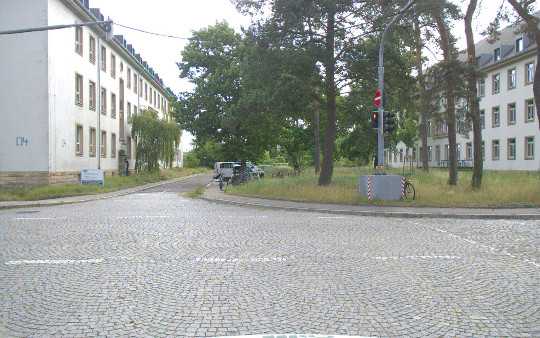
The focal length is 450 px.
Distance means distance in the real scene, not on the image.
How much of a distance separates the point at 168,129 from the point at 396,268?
42308 millimetres

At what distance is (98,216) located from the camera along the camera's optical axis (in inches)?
543

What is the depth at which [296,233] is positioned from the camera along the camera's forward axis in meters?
10.1

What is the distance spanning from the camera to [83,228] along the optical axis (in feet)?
36.2

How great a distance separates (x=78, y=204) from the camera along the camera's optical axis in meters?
19.2

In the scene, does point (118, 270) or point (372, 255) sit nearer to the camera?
point (118, 270)

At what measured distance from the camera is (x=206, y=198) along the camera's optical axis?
70.5ft

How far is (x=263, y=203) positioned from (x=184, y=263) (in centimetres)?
1139

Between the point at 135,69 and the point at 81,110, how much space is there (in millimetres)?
18318

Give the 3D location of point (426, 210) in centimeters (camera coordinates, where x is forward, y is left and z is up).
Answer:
(1539, -515, -142)

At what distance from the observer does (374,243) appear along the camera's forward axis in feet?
29.0

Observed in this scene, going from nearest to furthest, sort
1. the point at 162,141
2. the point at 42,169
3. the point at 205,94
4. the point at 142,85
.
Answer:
the point at 42,169
the point at 205,94
the point at 162,141
the point at 142,85

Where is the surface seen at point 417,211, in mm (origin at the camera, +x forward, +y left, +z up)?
(15004, -4724, -1432)

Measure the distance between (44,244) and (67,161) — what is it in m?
23.5

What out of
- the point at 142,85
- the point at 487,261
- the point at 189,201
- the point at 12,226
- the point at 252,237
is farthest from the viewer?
the point at 142,85

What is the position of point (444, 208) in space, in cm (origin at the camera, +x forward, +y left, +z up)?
(1601, -599, -140)

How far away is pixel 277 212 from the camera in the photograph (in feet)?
50.6

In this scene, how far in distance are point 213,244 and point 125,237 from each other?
209 centimetres

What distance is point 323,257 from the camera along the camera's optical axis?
7.70 m

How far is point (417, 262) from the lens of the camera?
726 centimetres

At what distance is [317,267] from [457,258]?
2.47 meters

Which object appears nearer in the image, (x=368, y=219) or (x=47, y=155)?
(x=368, y=219)

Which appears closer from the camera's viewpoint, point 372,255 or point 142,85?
point 372,255
